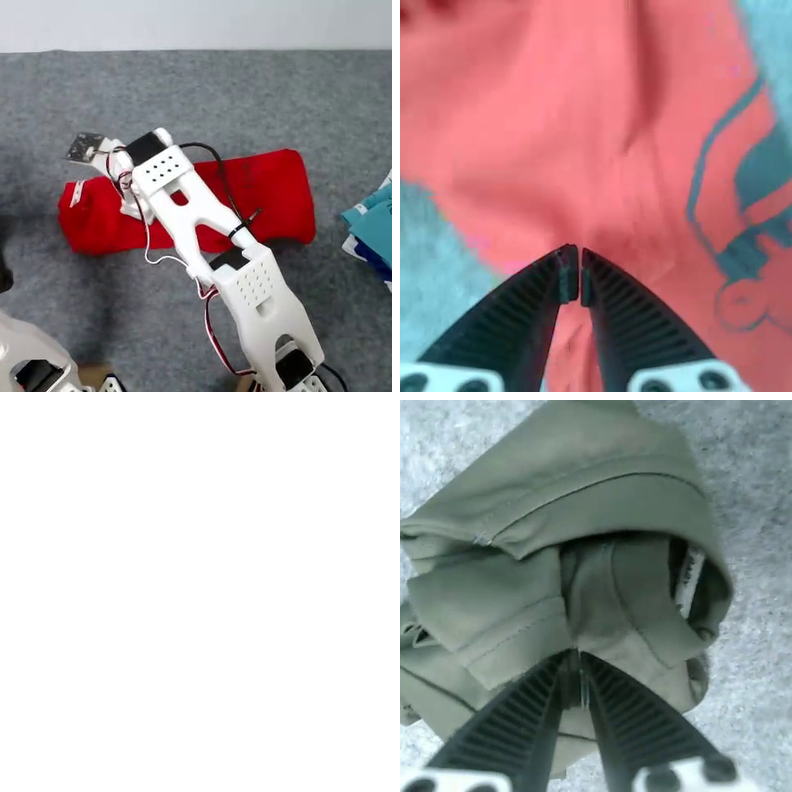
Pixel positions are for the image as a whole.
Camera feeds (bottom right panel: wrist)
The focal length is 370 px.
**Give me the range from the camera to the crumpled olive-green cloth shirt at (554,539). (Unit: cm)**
12.9 cm

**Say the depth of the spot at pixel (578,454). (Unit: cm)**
13.1 cm

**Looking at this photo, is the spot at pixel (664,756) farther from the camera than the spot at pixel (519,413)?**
no

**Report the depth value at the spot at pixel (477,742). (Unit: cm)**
8.7 cm

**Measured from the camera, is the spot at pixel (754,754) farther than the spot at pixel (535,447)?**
yes

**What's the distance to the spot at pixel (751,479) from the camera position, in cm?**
16.3 cm

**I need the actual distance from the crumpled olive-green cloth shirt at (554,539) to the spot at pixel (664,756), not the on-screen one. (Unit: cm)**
7.8 cm

